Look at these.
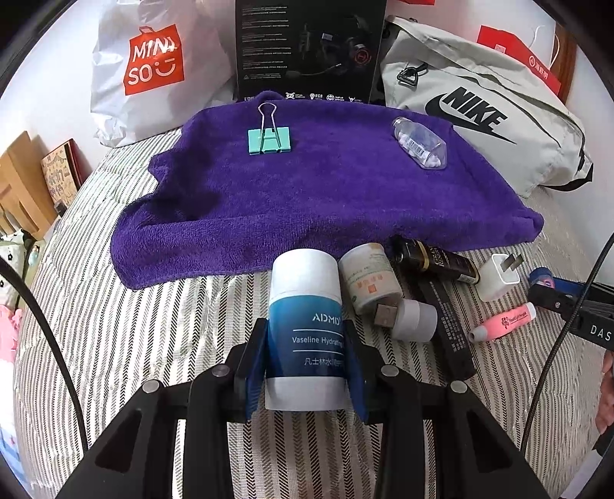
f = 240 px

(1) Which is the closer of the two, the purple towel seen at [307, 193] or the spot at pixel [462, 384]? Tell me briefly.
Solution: Closer: the spot at pixel [462, 384]
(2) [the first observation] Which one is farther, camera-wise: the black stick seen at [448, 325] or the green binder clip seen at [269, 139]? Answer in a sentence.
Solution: The green binder clip is the farther one.
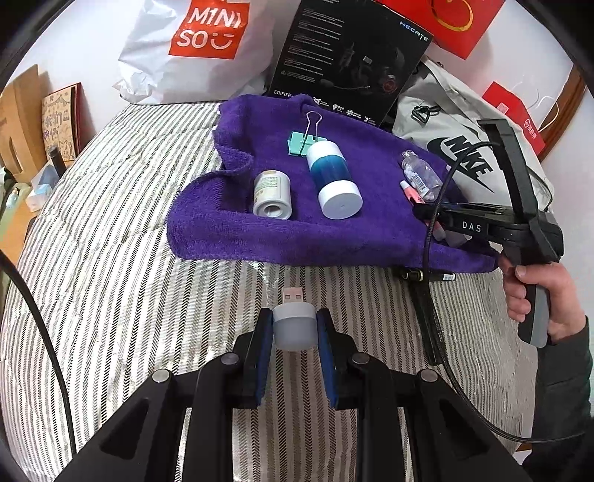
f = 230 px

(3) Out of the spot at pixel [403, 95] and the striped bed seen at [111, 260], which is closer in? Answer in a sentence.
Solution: Pretty sure it's the striped bed seen at [111, 260].
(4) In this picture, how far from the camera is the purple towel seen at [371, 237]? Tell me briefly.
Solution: 0.155 m from the camera.
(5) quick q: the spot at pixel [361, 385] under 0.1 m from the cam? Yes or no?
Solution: Yes.
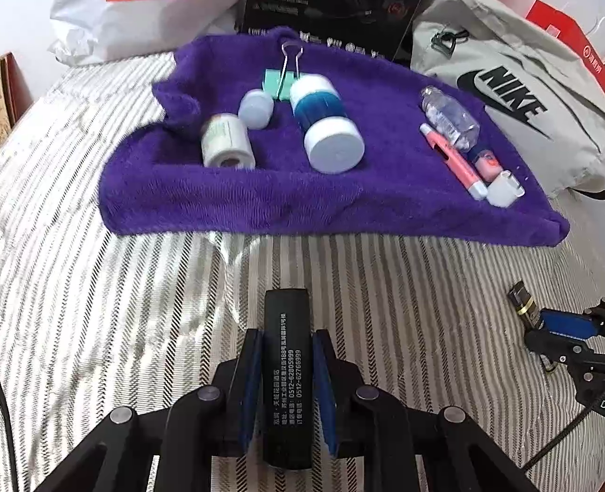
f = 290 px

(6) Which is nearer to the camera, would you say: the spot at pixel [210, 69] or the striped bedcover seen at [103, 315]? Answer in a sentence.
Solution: The striped bedcover seen at [103, 315] is in front.
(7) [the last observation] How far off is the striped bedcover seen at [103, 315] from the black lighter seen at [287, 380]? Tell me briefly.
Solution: Approximately 0.092 m.
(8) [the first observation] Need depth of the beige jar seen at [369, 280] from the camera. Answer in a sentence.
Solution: The beige jar seen at [369, 280] sits about 0.118 m away.
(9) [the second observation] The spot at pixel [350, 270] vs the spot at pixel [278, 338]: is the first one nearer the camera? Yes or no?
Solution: No.
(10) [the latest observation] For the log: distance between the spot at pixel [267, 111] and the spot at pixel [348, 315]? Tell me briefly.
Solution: Roughly 0.144 m in a straight line.
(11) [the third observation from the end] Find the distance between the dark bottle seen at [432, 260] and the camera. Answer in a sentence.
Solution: It's about 0.131 m away.
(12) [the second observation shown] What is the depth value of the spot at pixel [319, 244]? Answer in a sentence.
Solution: It's 0.148 m away.
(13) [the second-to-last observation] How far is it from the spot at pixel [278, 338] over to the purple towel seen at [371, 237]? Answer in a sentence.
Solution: That's roughly 0.096 m.
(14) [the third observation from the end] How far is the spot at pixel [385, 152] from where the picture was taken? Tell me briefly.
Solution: Around 0.228 m.
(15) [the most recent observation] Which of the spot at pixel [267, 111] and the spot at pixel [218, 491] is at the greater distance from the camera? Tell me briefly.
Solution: Looks like the spot at pixel [267, 111].
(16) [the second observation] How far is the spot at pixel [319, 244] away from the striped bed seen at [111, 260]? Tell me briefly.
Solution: approx 0.152 m
